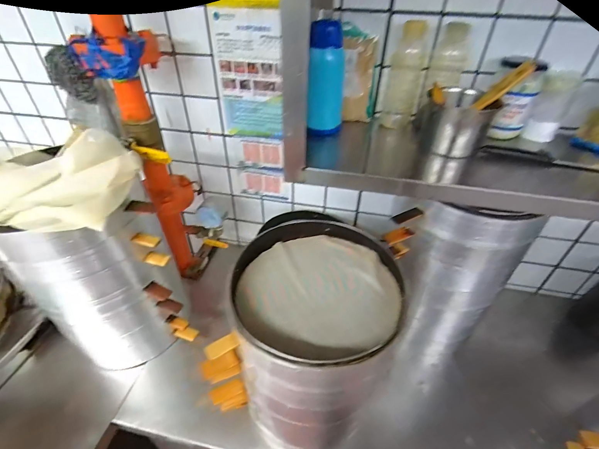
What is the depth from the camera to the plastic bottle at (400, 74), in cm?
70.4
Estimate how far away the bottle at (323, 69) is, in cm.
64.7
